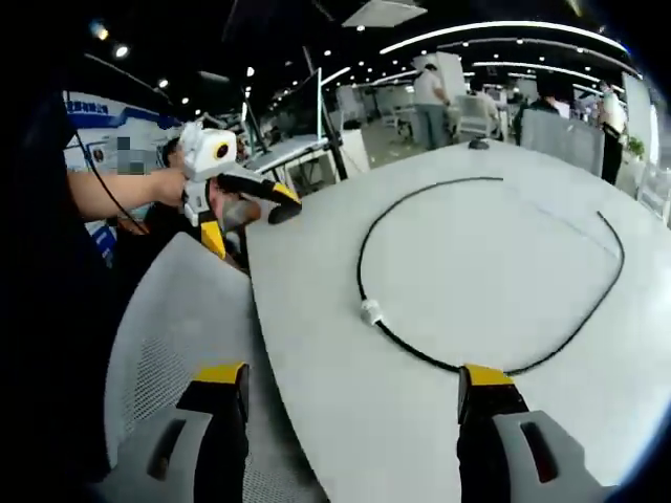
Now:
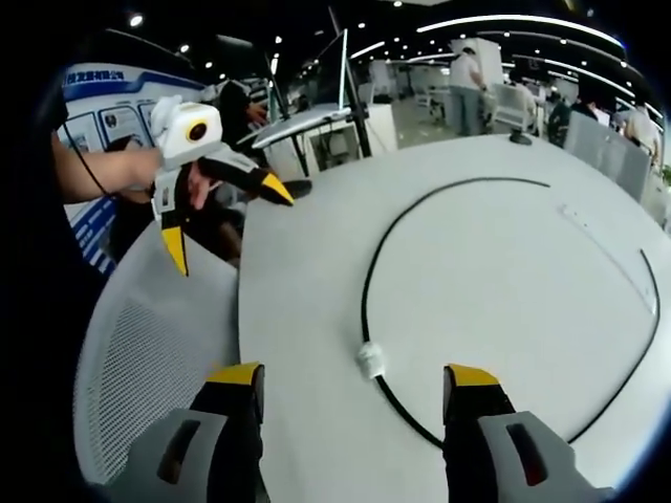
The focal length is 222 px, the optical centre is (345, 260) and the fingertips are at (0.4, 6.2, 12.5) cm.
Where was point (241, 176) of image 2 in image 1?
[255, 185]
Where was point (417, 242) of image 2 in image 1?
[396, 236]
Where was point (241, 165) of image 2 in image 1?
[254, 177]
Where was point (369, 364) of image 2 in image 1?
[369, 313]
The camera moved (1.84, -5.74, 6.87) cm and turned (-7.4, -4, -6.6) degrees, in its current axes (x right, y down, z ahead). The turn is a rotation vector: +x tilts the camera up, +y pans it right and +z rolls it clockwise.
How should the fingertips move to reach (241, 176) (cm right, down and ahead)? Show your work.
Match in image 1: (255, 185)
Lens distortion: significant, but it mostly cancels in the depth
With the camera's turn undone = (255, 185) rotated by (7.4, 4, 6.6) degrees = (279, 144)
Parallax in x = 279 - 241 = 38 px
Pixels from centre = 279 - 345 = -66 px
Depth = (focal length * move right - pixels from centre * move ahead) / parallax = (222 * 1.84 - (-66) * 6.87) / 38 = (408.48 - (-453.42)) / 38 = 861.9 / 38 = 22.7 cm
Right of the camera ≈ -12.2 cm
Down from the camera ≈ -9.9 cm
From the fingertips = (right, down, depth) - fingertips = (-12.2, -9.9, 22.7) - (0.4, 6.2, 12.5) = (-12.6, -16.1, 10.2) cm
Would closing now pinch that exact spot? no
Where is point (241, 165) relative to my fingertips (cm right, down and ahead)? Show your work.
Match in image 1: (254, 177)
Lens distortion: too large to triangulate
Depth by eye ≈ 23.2 cm
Right of the camera ≈ -12.7 cm
Down from the camera ≈ -11.7 cm
From the fingertips = (right, down, depth) - fingertips = (-12.7, -11.7, 23.2) - (0.4, 6.2, 12.5) = (-13.1, -17.9, 10.7) cm
Would closing now pinch that exact spot? no
